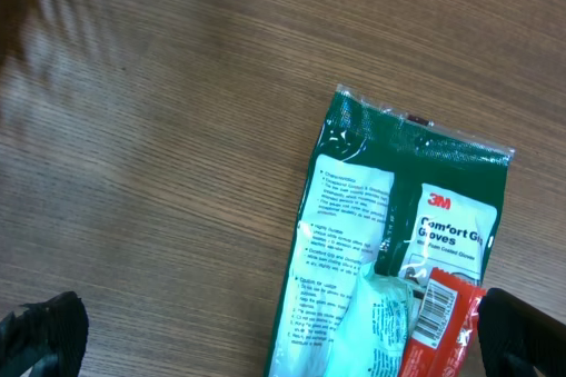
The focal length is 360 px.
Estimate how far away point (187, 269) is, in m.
0.220
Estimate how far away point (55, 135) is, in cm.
21.5
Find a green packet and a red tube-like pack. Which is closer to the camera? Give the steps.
Green packet: at (399, 209), depth ≈ 22.9 cm
Red tube-like pack: at (447, 326), depth ≈ 18.7 cm
Compare the depths: 18.7 < 22.9
Answer: red tube-like pack
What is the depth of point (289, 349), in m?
0.207
